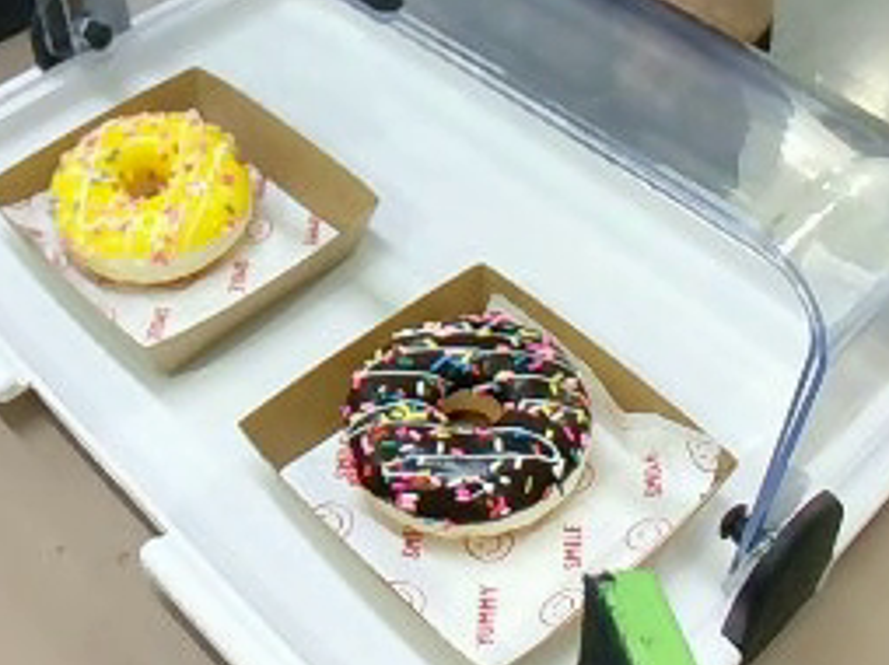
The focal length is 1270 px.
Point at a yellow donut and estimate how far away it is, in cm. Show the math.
Pixel: (159, 190)
Opposite edges: (54, 197), (253, 197)
Apparent size = 253 − 54 = 199 px
Actual size ≈ 9.0 cm
Distance = focal length × actual size ÷ apparent size = 1270 × 9.0 ÷ 199 = 57.4 cm
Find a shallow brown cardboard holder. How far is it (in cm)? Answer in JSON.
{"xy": [292, 162], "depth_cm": 59.5}
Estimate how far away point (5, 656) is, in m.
0.443
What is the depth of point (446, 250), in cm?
57.5
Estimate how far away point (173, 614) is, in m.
0.453
